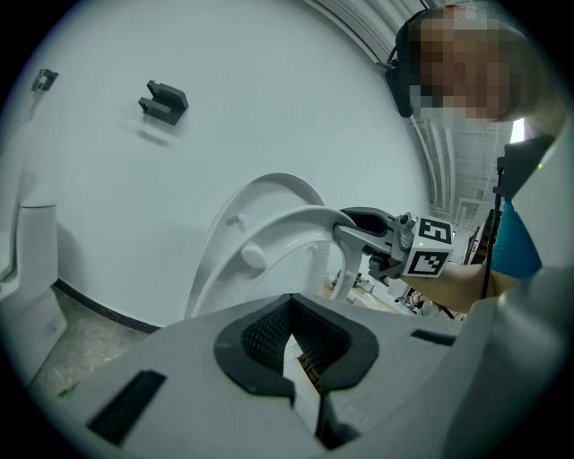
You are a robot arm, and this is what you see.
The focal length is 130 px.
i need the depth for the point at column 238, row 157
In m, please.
0.480 meters.
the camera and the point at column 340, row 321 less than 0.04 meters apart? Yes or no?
No.
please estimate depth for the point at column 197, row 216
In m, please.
0.464 meters.
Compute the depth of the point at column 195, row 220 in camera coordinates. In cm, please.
46.4 centimeters.
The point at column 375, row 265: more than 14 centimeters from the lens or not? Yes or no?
Yes.
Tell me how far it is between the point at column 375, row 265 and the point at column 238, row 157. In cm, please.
56.4 centimeters.
